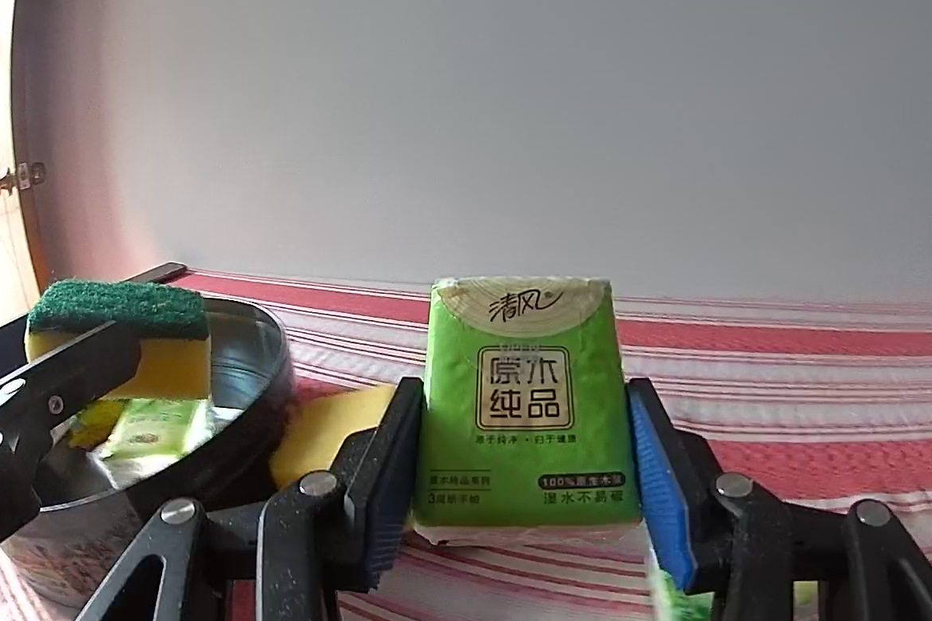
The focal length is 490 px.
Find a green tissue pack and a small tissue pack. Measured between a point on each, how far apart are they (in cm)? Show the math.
Green tissue pack: pixel (525, 400), depth ≈ 10.7 cm
Small tissue pack: pixel (681, 611), depth ≈ 13.0 cm
Difference in the image plane ≈ 10.5 cm
Depth difference = 13.0 - 10.7 = 2.3 cm
Total distance = √(difference in the image plane² + depth difference²) = √(10.5² + 2.3²) = 10.7 cm
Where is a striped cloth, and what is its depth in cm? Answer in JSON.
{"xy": [837, 432], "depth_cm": 23.2}
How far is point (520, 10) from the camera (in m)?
0.404
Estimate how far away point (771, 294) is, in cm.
42.4
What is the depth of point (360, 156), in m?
0.497
